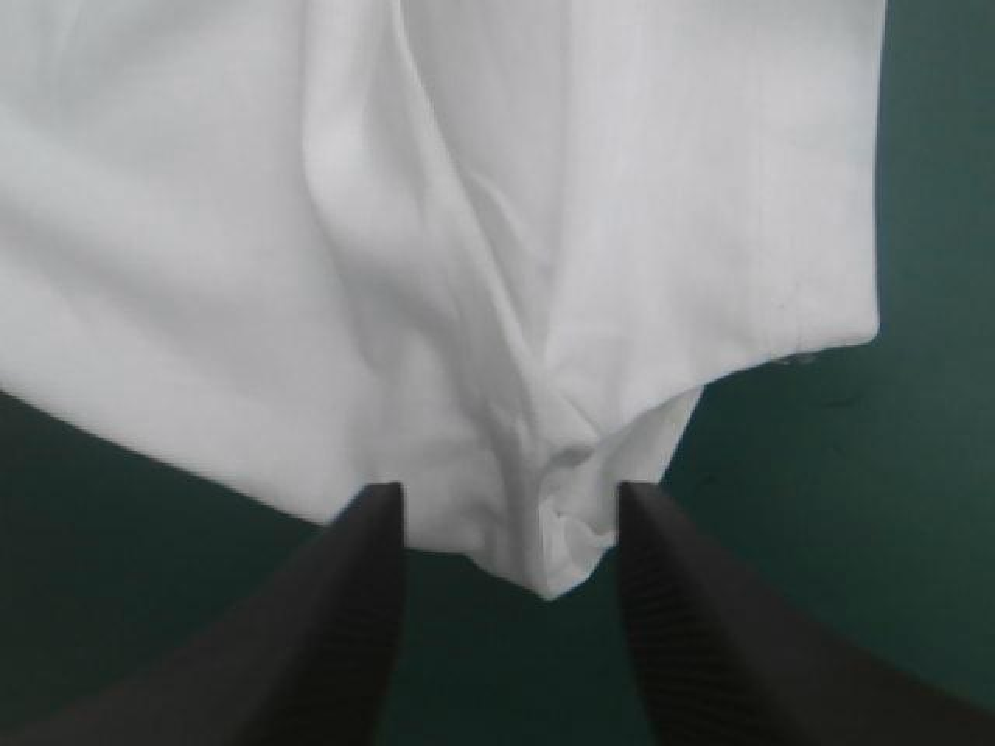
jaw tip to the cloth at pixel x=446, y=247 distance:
6.8 centimetres
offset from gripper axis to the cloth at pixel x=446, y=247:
left by 1.2 centimetres; up by 3.3 centimetres
